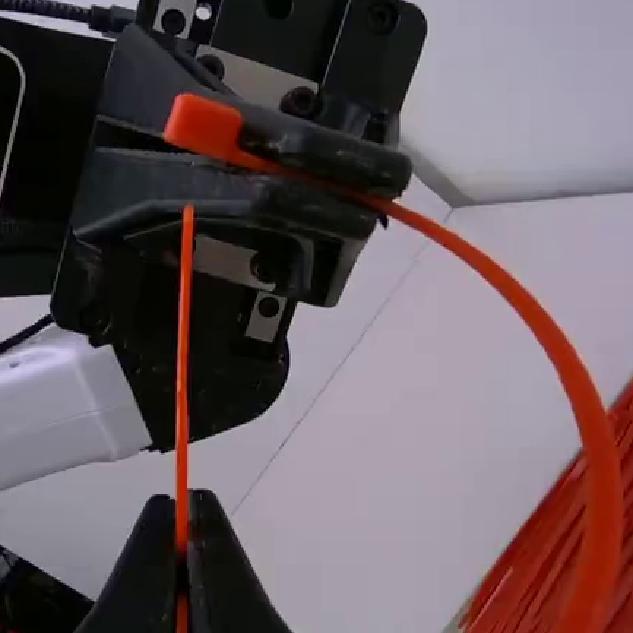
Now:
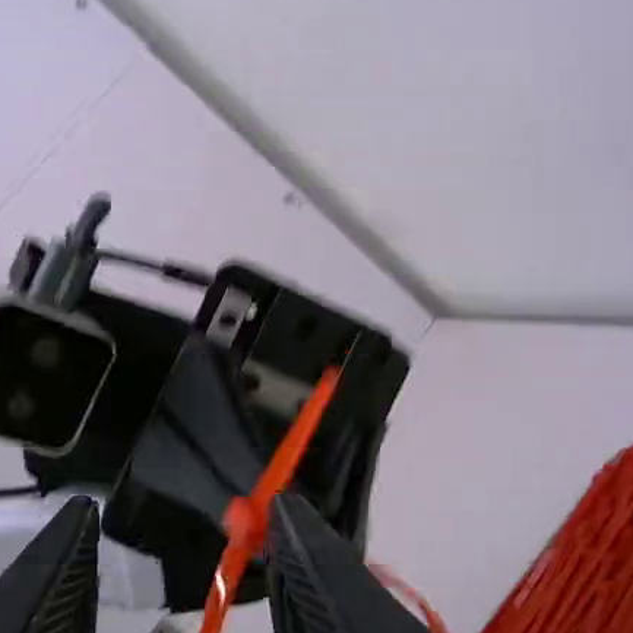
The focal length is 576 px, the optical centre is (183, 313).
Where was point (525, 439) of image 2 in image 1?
[563, 321]
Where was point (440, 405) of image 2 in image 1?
[464, 296]
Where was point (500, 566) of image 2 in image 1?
[542, 455]
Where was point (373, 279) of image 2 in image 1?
hidden
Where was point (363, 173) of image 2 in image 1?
hidden
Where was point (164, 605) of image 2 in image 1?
moved
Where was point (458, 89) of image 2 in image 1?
out of view
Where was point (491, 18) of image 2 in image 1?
out of view
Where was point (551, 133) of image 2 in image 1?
out of view
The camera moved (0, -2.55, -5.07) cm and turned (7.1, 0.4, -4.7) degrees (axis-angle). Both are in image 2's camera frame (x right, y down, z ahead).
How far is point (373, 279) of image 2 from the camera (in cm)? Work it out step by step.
Match in image 1: hidden, so can't triangulate
Depth by eye ~ 87.9 cm
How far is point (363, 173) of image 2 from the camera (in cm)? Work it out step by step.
Match in image 1: hidden, so can't triangulate
Depth by eye ~ 76.4 cm
